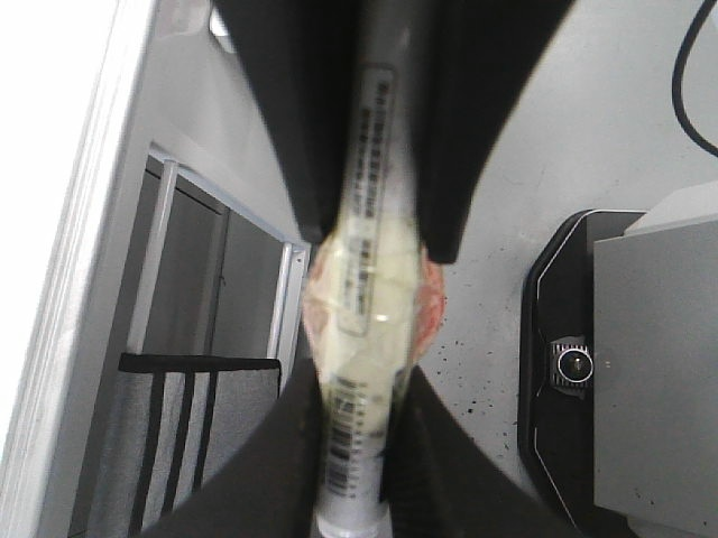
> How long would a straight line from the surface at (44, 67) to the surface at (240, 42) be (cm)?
22.8
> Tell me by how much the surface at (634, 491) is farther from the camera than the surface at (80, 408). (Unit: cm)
38.4
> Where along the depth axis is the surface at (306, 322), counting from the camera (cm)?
9.7
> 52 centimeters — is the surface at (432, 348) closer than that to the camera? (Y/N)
N
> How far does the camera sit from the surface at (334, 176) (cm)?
8.5
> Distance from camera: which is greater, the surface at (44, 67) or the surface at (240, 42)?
surface at (44, 67)
